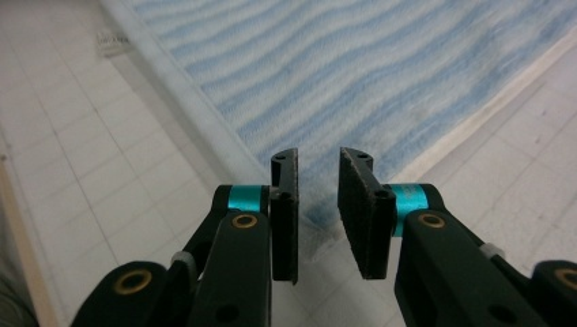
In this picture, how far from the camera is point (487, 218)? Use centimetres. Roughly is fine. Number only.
12
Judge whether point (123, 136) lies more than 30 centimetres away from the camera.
No.
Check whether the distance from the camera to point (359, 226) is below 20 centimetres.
Yes.
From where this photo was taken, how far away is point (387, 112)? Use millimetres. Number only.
150
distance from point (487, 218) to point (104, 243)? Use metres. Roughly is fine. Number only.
0.16
